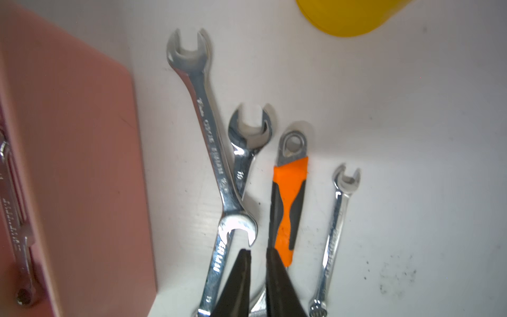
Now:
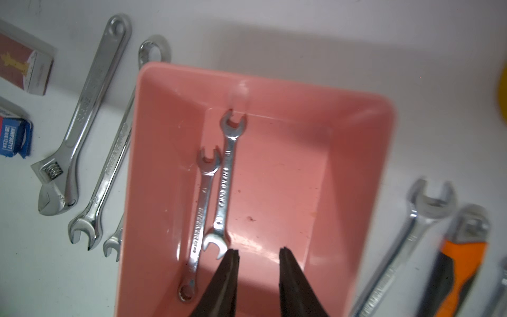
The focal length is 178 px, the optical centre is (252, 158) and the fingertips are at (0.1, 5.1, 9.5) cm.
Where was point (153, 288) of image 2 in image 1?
out of view
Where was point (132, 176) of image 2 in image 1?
out of view
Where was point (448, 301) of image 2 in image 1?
[282, 227]
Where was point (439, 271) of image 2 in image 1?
[271, 200]
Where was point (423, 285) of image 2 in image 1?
[266, 219]
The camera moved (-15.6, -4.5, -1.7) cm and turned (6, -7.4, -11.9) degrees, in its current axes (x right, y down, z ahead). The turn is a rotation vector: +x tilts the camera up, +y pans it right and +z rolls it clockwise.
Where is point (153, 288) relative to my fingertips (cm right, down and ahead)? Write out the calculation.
In image 1: out of view, so can't triangulate
Depth by eye ≈ 17.4 cm
Right of the camera ≈ -9.8 cm
Down from the camera ≈ 12.0 cm
Offset = (right, down, depth) - fingertips = (-9.8, 12.0, 17.4) - (0.1, 5.1, 9.5) = (-9.9, 6.9, 7.9) cm
Is that point where the fingertips would close? no
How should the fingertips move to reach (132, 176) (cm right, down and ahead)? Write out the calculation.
In image 1: out of view, so can't triangulate
Depth by eye ≈ 13.3 cm
Right of the camera = (x - centre x) · depth / focal length = (132 - 252) · 13.3 / 178 = -9.0 cm
Down from the camera = (y - centre y) · depth / focal length = (176 - 158) · 13.3 / 178 = 1.3 cm
Offset = (right, down, depth) - fingertips = (-9.0, 1.3, 13.3) - (0.1, 5.1, 9.5) = (-9.1, -3.8, 3.8) cm
Is that point where the fingertips would close? no
